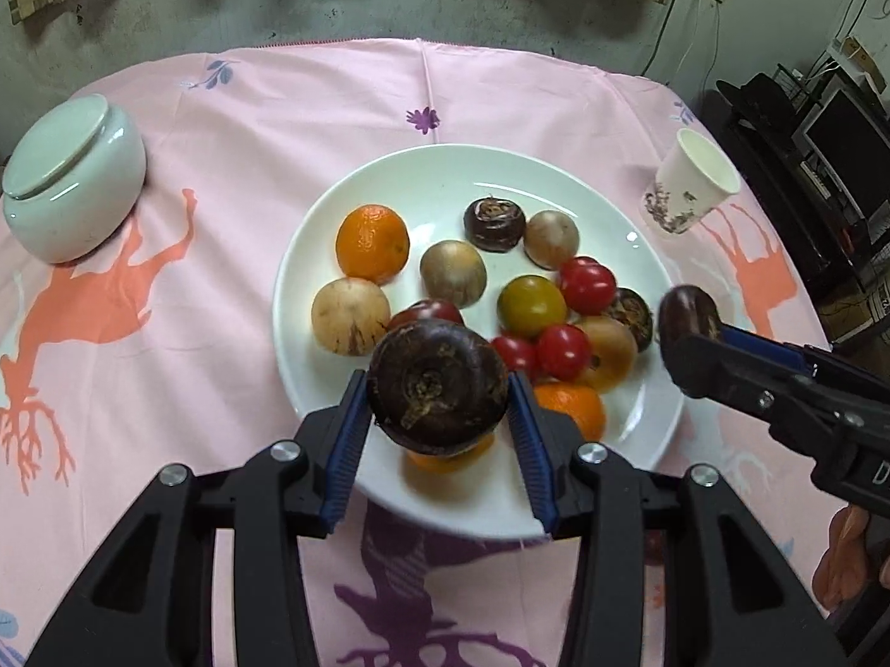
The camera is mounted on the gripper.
If the small tan round fruit at column 351, row 313 and the dark red tomato at column 562, row 347 swapped places, which way would the dark red tomato at column 562, row 347 have to move across the image, right or left? left
Would shifting the dark red tomato at column 562, row 347 a little to the right in the picture bring it closer to the small tan round fruit at column 351, row 313 there? no
If a lamp at the camera lit two equally pale objects, which would get more light, the small tan round fruit at column 351, row 313 or the round brown fruit at column 435, row 379? the round brown fruit
